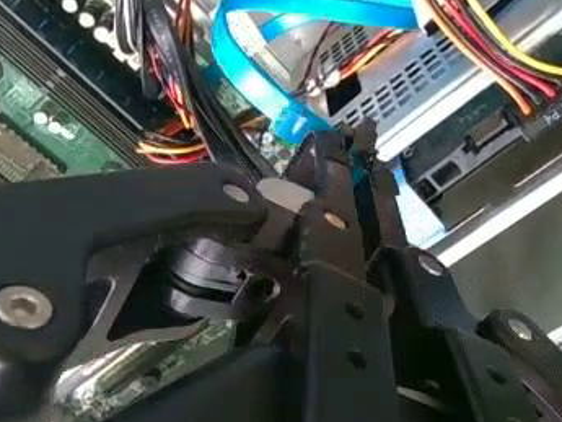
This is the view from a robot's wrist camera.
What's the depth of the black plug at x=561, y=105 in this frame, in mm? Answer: 165
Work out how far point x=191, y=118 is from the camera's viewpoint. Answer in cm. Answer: 26.3
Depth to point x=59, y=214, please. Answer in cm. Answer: 8.5
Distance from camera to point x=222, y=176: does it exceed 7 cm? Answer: Yep.
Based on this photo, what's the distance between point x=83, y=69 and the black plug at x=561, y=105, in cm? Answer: 20.1
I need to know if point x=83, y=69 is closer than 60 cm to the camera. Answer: Yep.
